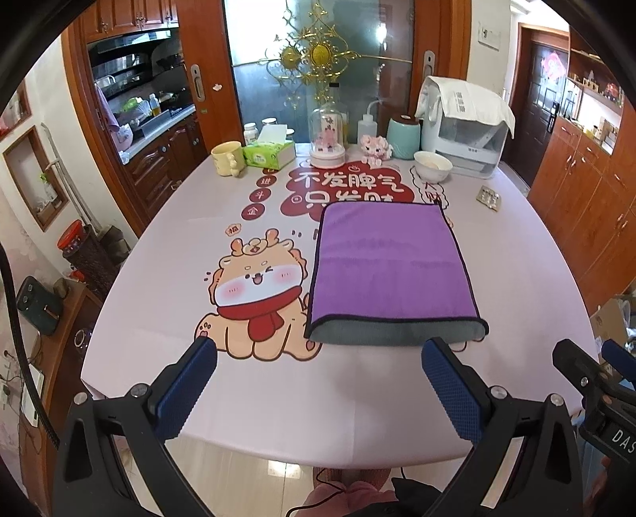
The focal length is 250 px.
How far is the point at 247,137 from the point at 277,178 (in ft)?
0.83

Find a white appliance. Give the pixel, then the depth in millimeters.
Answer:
[465, 127], 525 millimeters

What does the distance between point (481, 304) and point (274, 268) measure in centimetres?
39.1

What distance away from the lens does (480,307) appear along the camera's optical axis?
36.5cm

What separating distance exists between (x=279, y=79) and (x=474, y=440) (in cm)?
94.9

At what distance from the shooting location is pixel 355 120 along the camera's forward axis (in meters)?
0.71

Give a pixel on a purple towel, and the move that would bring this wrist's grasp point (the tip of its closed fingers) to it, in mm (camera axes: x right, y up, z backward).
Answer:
(387, 262), offset (130, 48, -303)

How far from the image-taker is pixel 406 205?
0.54 metres

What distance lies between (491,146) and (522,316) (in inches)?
21.02

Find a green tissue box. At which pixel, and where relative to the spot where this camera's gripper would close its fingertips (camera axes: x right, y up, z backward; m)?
(267, 153), offset (-0.139, 0.366, -0.505)

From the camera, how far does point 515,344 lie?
312mm

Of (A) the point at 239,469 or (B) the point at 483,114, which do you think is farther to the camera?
(A) the point at 239,469

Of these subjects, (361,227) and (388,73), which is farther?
(388,73)

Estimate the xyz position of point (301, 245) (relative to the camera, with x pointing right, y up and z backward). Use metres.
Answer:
(-0.028, 0.047, -0.475)

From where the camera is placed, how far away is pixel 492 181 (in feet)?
2.10

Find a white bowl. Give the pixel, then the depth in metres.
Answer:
(433, 165), 0.602 metres

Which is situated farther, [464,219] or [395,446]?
[464,219]

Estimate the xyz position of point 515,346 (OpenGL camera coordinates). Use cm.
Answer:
(35.2, -13.6, -30.9)

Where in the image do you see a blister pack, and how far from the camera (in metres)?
(489,197), 0.567 metres

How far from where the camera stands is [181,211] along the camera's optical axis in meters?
0.58

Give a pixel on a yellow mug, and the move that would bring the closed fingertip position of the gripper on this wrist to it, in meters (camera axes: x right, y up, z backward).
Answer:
(227, 158), offset (-0.250, 0.348, -0.477)

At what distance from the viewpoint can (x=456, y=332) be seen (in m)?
0.33

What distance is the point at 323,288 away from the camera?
40.4 cm
